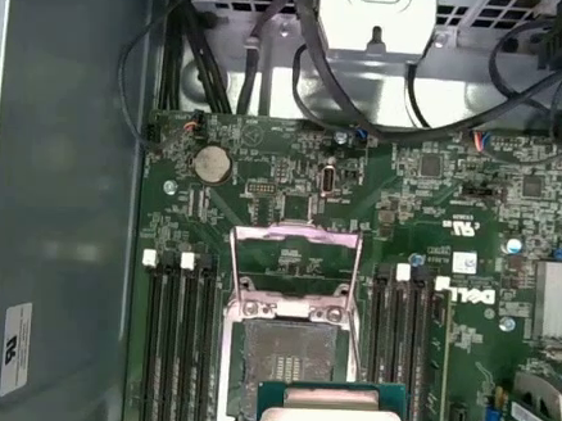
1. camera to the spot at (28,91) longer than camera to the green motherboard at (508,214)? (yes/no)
No
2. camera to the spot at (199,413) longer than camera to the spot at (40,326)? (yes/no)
Yes
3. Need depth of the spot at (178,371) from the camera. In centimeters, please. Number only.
28.1
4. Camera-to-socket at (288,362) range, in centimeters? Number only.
27.9
